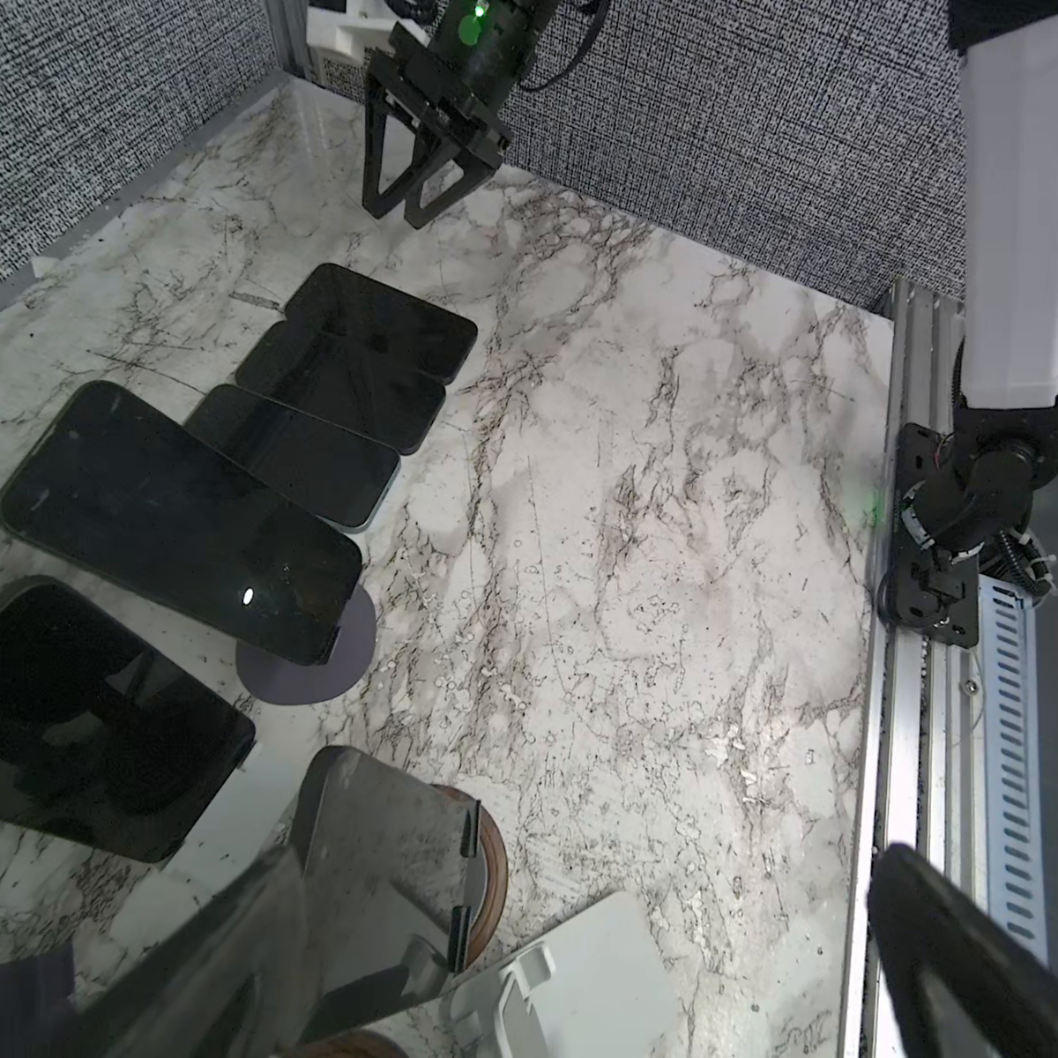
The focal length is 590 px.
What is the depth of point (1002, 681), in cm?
45.4
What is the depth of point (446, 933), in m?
0.271
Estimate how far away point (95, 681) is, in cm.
23.4
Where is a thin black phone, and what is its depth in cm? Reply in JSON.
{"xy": [326, 376], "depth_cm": 46.2}
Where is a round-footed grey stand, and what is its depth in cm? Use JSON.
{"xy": [279, 681], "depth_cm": 36.3}
